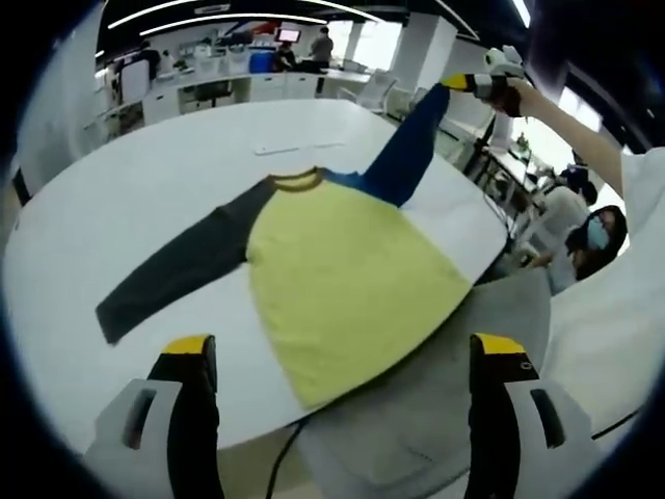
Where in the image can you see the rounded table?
(135, 177)

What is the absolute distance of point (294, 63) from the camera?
1.963m

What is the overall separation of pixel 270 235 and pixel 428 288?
0.964 ft

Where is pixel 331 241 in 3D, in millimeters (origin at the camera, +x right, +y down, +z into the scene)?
(-17, -5, 391)

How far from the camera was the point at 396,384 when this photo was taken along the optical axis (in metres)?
0.261

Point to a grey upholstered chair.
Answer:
(457, 395)

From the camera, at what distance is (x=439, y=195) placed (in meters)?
0.602

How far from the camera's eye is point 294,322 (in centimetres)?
28.2

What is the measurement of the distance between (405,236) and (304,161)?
1.086 ft

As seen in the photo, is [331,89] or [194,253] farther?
[331,89]

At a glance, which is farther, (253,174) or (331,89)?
(331,89)

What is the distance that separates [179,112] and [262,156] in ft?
6.687

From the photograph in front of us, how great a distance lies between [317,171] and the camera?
1.715 ft

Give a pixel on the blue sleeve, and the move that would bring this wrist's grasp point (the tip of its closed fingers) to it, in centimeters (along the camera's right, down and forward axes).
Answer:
(407,151), offset (14.2, -24.8, 29.8)

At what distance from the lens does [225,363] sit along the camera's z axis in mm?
224

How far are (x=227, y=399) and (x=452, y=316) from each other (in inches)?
15.15

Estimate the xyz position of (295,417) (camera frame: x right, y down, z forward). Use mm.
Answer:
(-56, 208, 201)

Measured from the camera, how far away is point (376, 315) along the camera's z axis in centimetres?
31.6

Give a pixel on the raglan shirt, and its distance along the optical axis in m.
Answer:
[343,270], 0.356 m

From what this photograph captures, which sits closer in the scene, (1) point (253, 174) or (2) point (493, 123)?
(1) point (253, 174)

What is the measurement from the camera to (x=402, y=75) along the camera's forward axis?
333.2cm
